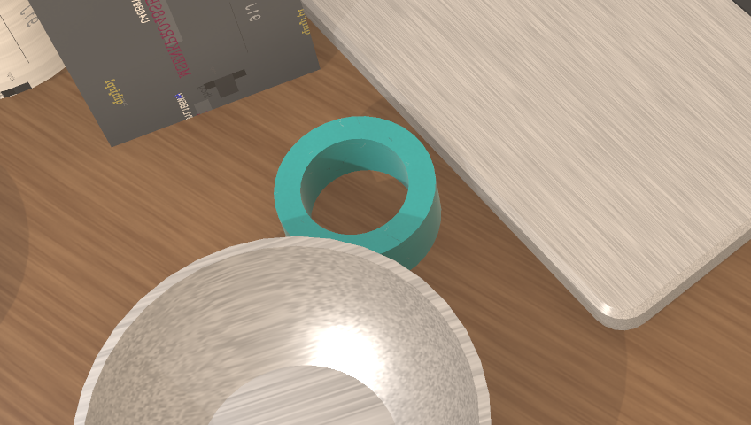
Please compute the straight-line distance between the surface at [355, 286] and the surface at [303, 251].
1.8 centimetres
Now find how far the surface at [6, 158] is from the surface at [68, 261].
4.6 centimetres
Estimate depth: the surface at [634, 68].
43.4 centimetres
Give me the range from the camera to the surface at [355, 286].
40.0 centimetres
